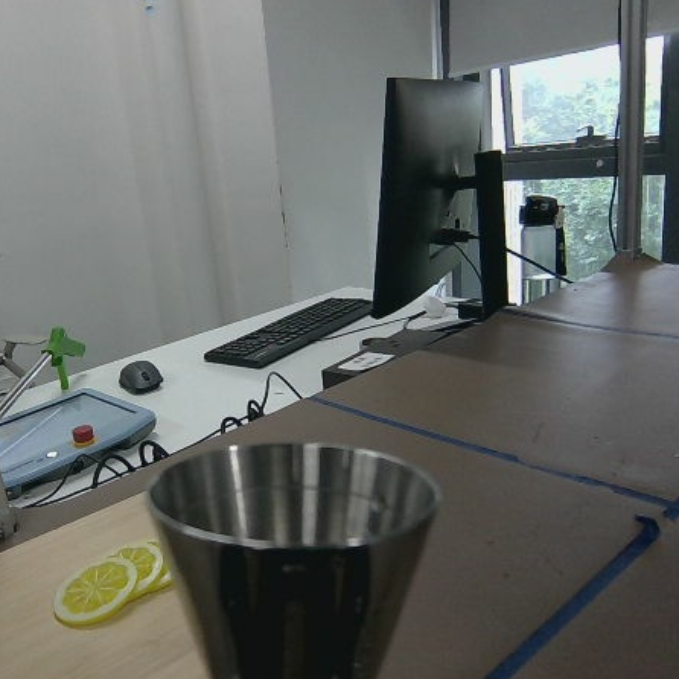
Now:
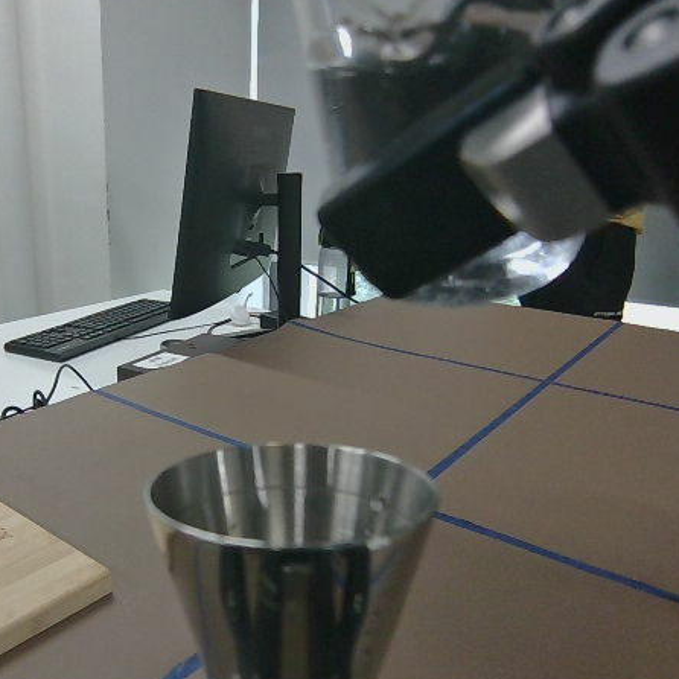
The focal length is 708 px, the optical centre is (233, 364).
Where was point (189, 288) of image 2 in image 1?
[390, 284]
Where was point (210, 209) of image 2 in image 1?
[408, 200]
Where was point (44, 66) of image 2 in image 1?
[213, 79]
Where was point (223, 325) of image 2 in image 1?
[418, 318]
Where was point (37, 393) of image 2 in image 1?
[251, 403]
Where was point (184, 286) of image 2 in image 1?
[385, 283]
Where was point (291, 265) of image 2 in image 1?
[496, 249]
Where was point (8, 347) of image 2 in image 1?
[208, 357]
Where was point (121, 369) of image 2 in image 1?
[326, 372]
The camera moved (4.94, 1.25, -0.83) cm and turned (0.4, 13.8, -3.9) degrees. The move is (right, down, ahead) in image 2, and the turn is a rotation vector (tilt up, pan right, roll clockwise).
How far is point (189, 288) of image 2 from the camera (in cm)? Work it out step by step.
In image 1: (390, 284)
Lens distortion: small
Without the rotation = (390, 284) rotated by (-0.4, -13.8, 3.9) degrees = (222, 296)
Shift in x = 222 - 189 = 33 px
Pixels from centre = 222 - 233 = -11 px
Depth = (focal length * move right - pixels from centre * move ahead) / shift = (708 * 4.94 - (-11) * (-0.83)) / 33 = (3497.52 - 9.13) / 33 = 3488.39 / 33 = 105.7 cm
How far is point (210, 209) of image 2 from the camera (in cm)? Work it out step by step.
In image 1: (408, 200)
Lens distortion: small
Without the rotation = (408, 200) rotated by (-0.4, -13.8, 3.9) degrees = (244, 216)
Shift in x = 244 - 210 = 34 px
Pixels from centre = 244 - 233 = 11 px
Depth = (focal length * move right - pixels from centre * move ahead) / shift = (708 * 4.94 - 11 * (-0.83)) / 34 = (3497.52 - (-9.13)) / 34 = 3506.65 / 34 = 103.1 cm
